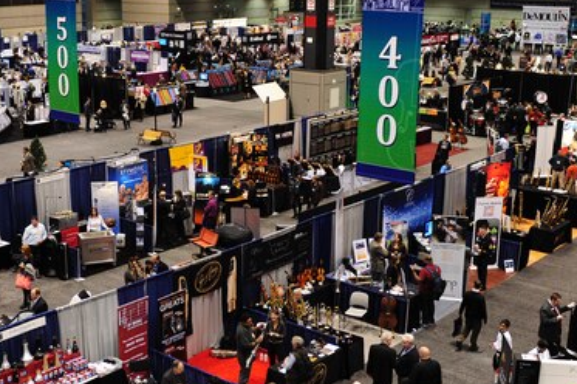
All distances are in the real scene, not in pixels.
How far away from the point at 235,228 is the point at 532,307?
6375 mm

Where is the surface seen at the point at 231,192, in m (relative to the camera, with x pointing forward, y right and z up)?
(22.32, -1.53, -0.02)

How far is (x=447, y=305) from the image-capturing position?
1656 centimetres

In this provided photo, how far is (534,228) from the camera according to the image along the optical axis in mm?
20740

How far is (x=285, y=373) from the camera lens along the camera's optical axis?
12028 mm

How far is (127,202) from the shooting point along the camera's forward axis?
65.5ft

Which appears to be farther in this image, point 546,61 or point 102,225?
point 546,61

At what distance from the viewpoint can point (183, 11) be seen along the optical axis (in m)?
61.0

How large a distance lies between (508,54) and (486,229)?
2671 centimetres

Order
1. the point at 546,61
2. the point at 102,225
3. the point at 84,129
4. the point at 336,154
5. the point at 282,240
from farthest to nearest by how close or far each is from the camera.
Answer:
1. the point at 546,61
2. the point at 84,129
3. the point at 336,154
4. the point at 102,225
5. the point at 282,240

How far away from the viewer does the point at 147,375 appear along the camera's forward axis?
42.2 feet

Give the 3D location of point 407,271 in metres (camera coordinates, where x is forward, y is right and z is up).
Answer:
(17.13, 2.38, -1.61)

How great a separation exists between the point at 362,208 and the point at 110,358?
287 inches

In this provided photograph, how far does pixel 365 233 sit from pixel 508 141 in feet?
31.9

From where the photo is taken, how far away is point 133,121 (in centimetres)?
3446

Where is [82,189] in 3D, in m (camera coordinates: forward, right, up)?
(19.84, -4.94, 0.06)

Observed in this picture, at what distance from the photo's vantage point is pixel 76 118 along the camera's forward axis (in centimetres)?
1719

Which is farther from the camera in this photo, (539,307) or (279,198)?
(279,198)

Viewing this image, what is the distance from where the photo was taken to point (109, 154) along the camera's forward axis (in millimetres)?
27974

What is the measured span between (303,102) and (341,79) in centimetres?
170

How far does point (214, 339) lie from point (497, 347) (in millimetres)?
4758

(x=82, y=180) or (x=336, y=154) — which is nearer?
(x=82, y=180)

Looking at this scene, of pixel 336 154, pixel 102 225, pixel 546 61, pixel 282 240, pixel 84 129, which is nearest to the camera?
pixel 282 240
